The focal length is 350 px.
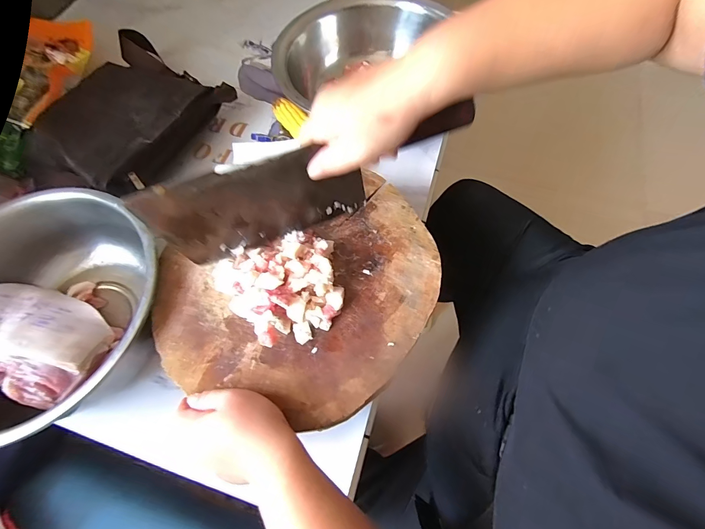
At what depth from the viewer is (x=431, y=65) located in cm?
23.5

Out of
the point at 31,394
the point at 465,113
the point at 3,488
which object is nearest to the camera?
the point at 465,113

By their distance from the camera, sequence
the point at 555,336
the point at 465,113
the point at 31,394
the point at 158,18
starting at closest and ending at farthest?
the point at 555,336 → the point at 465,113 → the point at 31,394 → the point at 158,18

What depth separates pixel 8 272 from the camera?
18.03 inches

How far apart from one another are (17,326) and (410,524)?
0.485m

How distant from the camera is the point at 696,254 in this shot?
0.169m

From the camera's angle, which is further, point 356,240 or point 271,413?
point 356,240

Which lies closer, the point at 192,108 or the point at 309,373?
the point at 309,373

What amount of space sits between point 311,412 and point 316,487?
2.86 inches

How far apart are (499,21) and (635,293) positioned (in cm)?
19.6

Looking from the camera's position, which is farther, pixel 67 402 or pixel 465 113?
pixel 67 402

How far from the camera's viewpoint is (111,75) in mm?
608

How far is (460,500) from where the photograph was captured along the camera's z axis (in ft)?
1.076

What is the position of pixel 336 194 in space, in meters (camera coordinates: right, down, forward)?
(-0.016, -0.071, 0.351)

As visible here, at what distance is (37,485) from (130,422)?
0.805ft

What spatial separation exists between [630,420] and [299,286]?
0.262 metres

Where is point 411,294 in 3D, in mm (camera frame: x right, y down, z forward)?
(63, 32, 364)

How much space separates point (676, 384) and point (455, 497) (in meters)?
0.259

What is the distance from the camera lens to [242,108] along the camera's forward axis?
0.638m

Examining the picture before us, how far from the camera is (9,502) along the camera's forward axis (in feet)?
1.627

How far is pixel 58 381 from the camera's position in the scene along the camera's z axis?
0.376 meters

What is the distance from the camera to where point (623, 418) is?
0.534 feet

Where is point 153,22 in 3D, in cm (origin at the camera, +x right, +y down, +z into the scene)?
(-41.8, -50.9, 73.5)
